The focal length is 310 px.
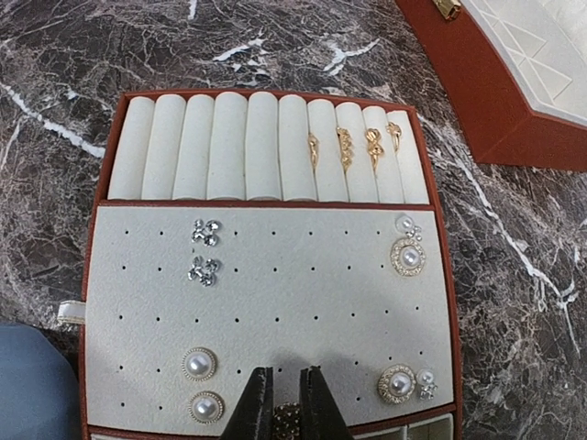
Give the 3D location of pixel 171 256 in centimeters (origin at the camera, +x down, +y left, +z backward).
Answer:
(1.3, 4.2, -11.1)

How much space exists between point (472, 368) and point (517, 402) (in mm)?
48

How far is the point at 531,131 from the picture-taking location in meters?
0.142

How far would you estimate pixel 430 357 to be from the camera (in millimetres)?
111

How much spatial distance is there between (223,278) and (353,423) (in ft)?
0.243

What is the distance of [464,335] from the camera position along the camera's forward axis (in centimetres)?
13.9

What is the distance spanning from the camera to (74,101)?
0.156 metres

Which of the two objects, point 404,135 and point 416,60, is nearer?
point 404,135

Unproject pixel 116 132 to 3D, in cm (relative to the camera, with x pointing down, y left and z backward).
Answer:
(-4.1, 7.8, -12.9)

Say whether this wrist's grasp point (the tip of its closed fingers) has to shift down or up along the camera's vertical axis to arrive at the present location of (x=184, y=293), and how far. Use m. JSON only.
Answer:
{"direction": "up", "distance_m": 0.026}

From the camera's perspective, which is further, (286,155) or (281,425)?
(286,155)

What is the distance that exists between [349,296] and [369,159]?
0.212 ft

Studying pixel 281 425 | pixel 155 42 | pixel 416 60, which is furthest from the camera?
pixel 416 60

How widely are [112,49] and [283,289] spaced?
0.650 ft

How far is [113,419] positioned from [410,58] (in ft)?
0.923

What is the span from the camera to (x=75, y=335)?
115mm

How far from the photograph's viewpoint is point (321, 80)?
18.4cm

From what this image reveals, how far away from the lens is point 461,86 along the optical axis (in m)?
0.180

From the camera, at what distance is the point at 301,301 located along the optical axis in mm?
113

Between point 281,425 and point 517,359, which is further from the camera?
point 517,359

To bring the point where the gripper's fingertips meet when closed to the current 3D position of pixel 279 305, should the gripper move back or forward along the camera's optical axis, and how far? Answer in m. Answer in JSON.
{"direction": "forward", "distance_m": 0.017}

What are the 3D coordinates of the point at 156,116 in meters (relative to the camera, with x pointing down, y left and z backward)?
(-0.049, 0.060, -0.133)

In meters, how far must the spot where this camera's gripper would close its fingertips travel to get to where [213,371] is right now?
0.026

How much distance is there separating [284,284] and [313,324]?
0.018 m

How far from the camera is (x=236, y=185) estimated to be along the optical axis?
126 mm

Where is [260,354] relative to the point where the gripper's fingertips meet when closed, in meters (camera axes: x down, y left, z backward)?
(-0.005, 0.009, -0.010)

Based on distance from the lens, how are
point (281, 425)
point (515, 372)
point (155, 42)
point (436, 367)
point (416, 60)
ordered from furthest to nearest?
point (416, 60)
point (155, 42)
point (515, 372)
point (436, 367)
point (281, 425)
